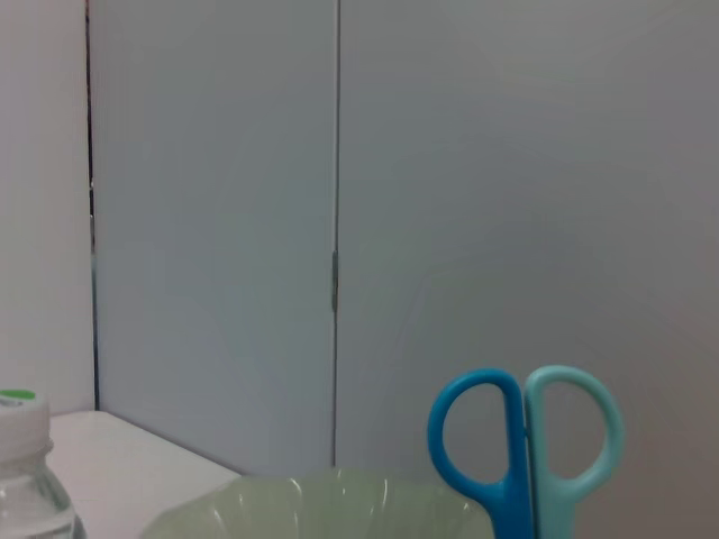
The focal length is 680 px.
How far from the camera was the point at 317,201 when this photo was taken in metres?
0.530

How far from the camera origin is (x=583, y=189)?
1.256 feet

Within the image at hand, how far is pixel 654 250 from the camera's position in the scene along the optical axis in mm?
359

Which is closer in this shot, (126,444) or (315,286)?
(315,286)

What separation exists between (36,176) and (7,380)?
0.725ft

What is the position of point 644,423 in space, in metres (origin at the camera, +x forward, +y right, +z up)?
(0.370, 0.150, -0.083)

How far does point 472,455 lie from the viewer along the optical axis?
0.448m

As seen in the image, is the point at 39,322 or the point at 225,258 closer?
the point at 225,258

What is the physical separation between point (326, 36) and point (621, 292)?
0.287 m

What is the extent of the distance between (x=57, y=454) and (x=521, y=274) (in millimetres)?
498

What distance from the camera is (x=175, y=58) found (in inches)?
25.45

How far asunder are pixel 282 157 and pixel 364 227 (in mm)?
106

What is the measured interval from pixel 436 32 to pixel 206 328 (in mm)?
352

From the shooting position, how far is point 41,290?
75.2 centimetres

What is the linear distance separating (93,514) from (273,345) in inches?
7.50

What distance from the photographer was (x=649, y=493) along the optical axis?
1.220ft

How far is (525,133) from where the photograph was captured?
0.405 metres

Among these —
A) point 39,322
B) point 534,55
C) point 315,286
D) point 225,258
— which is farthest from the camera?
point 39,322

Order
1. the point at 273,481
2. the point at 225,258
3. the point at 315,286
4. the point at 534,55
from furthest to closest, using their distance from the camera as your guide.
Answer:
1. the point at 225,258
2. the point at 315,286
3. the point at 273,481
4. the point at 534,55

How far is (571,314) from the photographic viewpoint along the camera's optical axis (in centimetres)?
39.3

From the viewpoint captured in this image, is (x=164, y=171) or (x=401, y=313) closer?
(x=401, y=313)

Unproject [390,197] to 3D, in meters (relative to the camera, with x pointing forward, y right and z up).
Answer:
(0.478, 0.017, 0.052)

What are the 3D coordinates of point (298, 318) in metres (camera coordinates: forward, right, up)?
(0.556, -0.056, -0.039)
